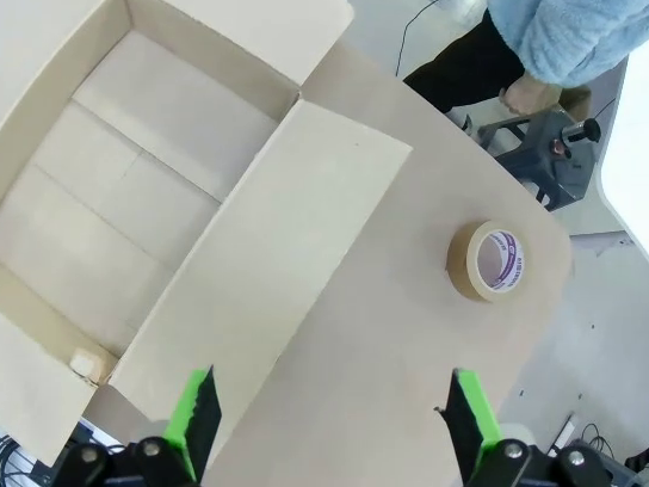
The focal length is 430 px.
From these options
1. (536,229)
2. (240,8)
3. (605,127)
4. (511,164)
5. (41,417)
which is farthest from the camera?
(605,127)

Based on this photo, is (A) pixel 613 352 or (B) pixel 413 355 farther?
(A) pixel 613 352

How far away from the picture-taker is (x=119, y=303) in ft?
1.477

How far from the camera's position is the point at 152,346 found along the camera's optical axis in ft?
1.200

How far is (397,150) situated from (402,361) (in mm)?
283

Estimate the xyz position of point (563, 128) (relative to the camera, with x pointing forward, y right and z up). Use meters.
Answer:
(1.266, 0.821, 0.399)

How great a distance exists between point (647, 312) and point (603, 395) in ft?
1.844

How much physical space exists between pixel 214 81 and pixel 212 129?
0.064 meters

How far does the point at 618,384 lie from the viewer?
1815 millimetres

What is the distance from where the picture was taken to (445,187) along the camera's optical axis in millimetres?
560

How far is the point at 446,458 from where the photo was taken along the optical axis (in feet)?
1.774

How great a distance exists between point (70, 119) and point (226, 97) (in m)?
0.199

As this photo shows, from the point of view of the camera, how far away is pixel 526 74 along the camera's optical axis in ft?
2.596

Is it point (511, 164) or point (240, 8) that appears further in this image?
point (511, 164)

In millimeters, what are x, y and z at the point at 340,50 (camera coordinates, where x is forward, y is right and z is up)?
(535, 23, 260)

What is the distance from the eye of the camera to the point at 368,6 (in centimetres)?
152.9

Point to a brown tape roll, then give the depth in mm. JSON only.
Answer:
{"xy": [490, 262], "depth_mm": 567}

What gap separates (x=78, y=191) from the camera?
44.5cm
